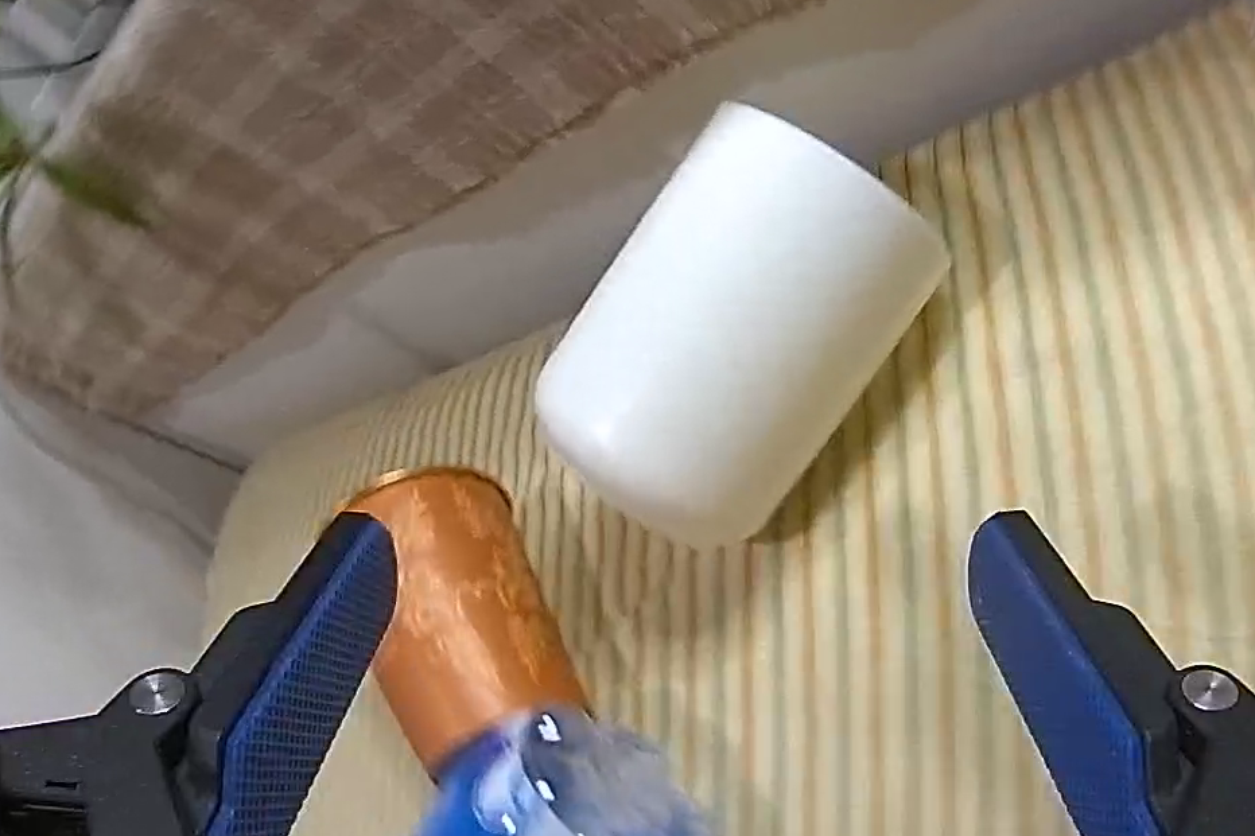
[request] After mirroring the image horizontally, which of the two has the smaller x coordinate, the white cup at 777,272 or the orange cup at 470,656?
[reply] The white cup
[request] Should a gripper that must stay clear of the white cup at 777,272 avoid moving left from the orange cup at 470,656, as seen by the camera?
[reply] No
